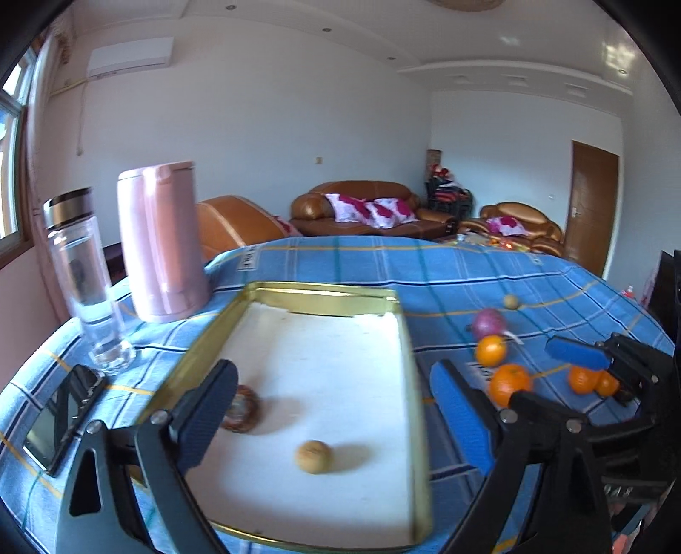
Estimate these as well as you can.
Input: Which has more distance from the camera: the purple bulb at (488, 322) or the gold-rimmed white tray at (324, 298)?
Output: gold-rimmed white tray
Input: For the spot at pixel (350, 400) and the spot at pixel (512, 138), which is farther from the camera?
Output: spot at pixel (512, 138)
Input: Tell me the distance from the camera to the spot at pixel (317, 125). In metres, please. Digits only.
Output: 2.556
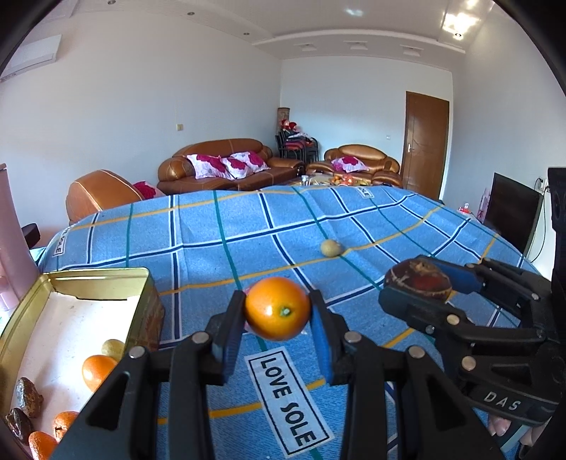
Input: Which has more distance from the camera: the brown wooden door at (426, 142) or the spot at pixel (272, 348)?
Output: brown wooden door at (426, 142)
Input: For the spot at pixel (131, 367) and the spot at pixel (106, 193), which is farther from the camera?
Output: spot at pixel (106, 193)
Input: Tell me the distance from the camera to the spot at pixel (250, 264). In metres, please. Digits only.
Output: 0.287
